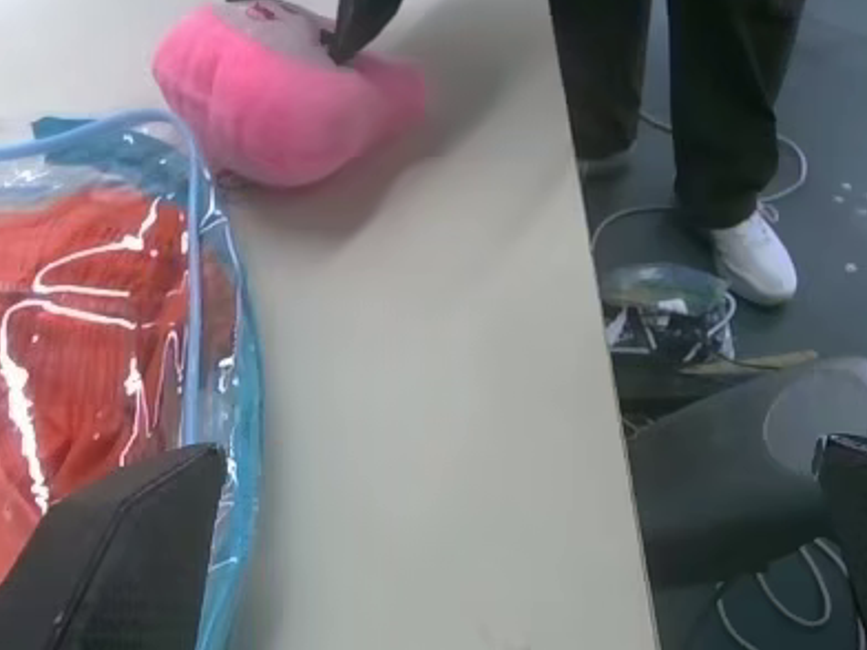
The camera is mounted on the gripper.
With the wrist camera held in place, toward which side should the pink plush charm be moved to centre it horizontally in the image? right
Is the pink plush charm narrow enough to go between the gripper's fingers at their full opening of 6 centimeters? No
